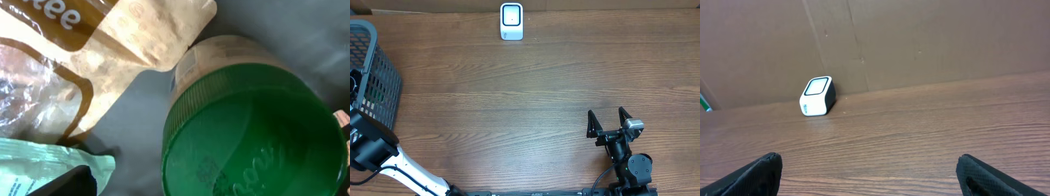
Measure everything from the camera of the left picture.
Question: what's the side-to-side gap from the fingers to the pale green packet at pixel 8,178
Answer in a sentence.
Answer: The off-center distance of the pale green packet at pixel 8,178 from the gripper centerline is 4.3 inches left.

Question: What is the remaining forward travel for the fingers to reach the pale green packet at pixel 8,178? Answer in a sentence.
Answer: The approach depth from the fingertips to the pale green packet at pixel 8,178 is about 1.6 inches.

